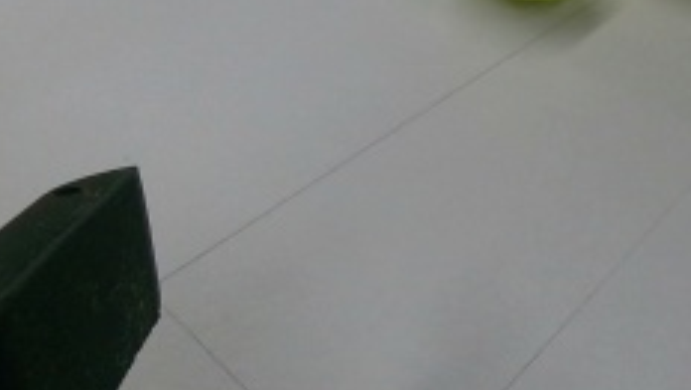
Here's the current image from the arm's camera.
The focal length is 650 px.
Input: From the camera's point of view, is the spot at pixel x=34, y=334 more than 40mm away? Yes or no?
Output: yes
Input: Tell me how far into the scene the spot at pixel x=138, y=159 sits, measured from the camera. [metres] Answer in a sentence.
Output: Looking through the camera, the spot at pixel x=138, y=159 is about 0.225m away.
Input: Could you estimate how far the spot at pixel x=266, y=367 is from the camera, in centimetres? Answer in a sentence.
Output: The spot at pixel x=266, y=367 is at a depth of 16.7cm.
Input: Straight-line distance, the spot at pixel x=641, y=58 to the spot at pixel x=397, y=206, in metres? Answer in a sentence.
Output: As the crow flies, the spot at pixel x=641, y=58 to the spot at pixel x=397, y=206 is 0.144m.
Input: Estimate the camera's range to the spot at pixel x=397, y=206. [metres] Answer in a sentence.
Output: In this image, the depth of the spot at pixel x=397, y=206 is roughly 0.210m.
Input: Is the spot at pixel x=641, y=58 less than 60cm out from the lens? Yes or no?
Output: yes
